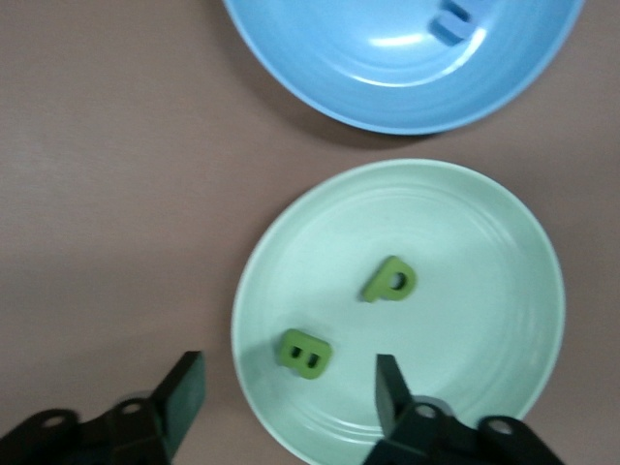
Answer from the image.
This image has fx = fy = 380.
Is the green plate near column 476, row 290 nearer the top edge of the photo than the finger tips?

Yes.

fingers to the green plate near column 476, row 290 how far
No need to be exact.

The gap from the gripper tips to the green plate near column 476, row 290 is around 14 cm.

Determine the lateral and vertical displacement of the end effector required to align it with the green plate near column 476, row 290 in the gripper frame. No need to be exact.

In the gripper's frame, pointing the fingers straight at the green plate near column 476, row 290 calls for a shift of 11 cm to the right and 2 cm up.

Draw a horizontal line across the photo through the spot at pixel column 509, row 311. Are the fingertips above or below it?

In the photo, the fingertips are below the spot at pixel column 509, row 311.

